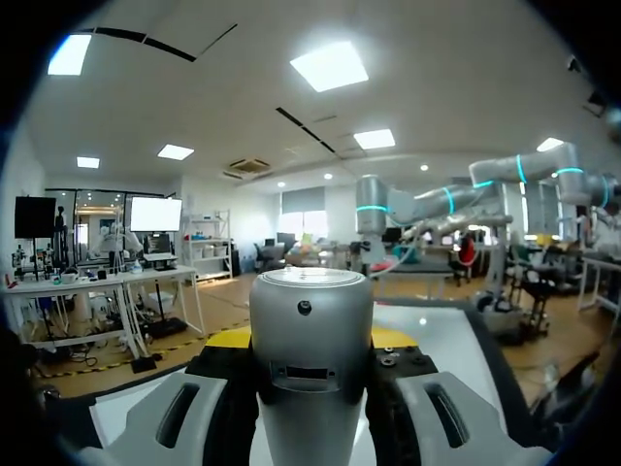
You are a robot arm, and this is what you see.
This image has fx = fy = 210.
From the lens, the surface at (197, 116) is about 2.03 m away.
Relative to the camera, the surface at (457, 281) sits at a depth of 3.57 m.
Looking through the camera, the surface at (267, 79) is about 1.59 m away.
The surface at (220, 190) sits 4.97 m from the camera.
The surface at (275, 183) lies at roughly 5.24 m from the camera.
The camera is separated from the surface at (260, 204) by 6.09 m.
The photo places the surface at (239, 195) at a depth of 5.47 m.
